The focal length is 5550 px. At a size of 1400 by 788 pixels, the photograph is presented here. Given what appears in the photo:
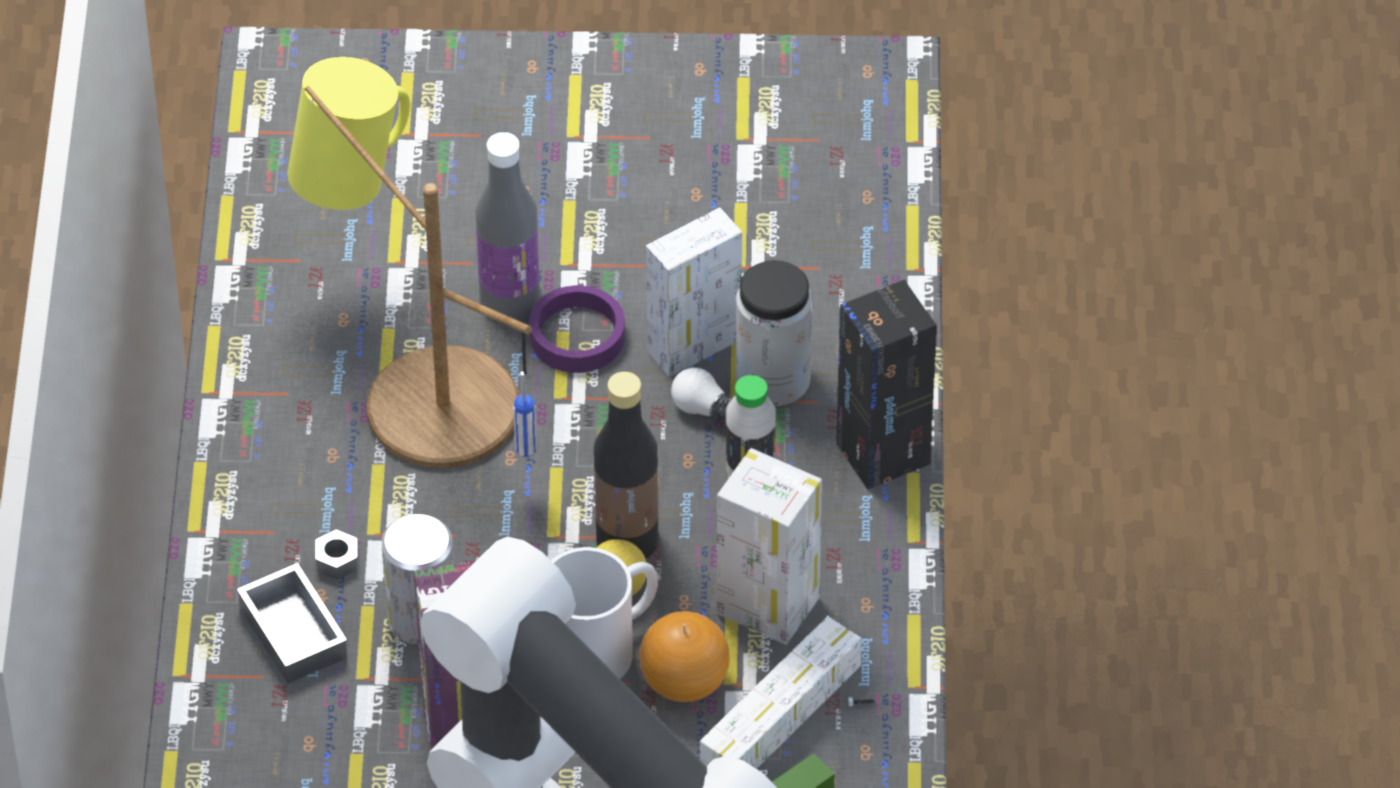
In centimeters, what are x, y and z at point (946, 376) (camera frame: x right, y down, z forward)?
(29.5, -2.1, 663.9)

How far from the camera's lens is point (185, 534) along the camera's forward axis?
5.302 metres

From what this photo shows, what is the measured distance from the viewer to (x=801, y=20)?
23.010 ft

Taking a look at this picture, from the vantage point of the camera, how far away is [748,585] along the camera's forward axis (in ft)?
16.989

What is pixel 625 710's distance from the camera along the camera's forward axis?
15.542ft

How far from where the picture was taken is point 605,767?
15.530 ft

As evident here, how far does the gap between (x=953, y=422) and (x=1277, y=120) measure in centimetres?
63.9

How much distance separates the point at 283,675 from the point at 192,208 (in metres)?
1.712

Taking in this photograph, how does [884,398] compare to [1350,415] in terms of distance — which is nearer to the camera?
[884,398]

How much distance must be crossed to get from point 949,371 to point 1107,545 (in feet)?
1.045

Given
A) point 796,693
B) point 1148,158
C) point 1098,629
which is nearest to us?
point 796,693

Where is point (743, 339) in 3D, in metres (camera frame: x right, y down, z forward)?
(0.042, -0.052, 5.340)

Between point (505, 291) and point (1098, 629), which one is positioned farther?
point (1098, 629)

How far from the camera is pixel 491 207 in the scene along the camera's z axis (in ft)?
17.565

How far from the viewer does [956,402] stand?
661.3 cm

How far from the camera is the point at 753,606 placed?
519.9 cm

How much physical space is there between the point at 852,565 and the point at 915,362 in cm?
20.9
